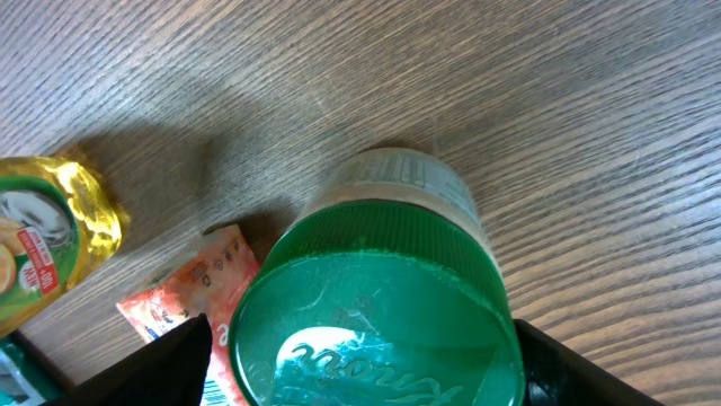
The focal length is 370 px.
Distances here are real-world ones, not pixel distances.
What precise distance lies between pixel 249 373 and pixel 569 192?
5.07 inches

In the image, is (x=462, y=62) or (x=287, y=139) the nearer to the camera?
(x=462, y=62)

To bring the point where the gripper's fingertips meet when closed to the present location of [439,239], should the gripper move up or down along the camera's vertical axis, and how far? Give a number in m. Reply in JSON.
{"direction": "up", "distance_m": 0.027}

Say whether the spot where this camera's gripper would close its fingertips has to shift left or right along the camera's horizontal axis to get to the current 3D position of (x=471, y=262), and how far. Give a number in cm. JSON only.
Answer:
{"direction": "right", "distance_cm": 2.4}

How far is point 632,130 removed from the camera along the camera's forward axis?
0.424 feet

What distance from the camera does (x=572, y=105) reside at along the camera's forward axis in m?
0.130

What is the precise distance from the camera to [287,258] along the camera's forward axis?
0.075 m

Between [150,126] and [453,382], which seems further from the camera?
[150,126]

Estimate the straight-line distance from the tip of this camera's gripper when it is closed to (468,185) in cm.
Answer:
8.0

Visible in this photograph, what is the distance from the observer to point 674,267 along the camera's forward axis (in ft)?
0.474

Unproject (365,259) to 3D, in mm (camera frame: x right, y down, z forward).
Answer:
(2, 11, 70)

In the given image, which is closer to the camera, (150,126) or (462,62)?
(462,62)

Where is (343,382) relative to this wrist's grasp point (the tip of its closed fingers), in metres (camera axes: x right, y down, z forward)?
(-0.003, 0.006, -0.013)

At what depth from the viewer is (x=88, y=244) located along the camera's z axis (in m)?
0.165

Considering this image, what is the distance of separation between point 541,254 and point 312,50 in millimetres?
124

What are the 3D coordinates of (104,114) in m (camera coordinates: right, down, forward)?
(-0.113, -0.039, 0.163)

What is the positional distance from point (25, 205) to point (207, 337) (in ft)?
0.373

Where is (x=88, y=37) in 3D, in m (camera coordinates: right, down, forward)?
(-0.112, -0.069, 0.151)

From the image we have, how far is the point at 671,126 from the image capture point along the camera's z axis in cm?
12.7

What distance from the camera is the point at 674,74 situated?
0.397ft

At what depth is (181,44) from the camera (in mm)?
145

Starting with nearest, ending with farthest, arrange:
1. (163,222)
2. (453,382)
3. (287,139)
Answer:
(453,382) → (287,139) → (163,222)

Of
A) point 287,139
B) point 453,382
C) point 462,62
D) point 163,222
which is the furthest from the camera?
point 163,222

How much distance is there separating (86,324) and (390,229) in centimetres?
22.8

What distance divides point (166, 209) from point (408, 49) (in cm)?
13.3

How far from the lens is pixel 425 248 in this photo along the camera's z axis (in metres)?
0.073

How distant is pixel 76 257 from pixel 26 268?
20mm
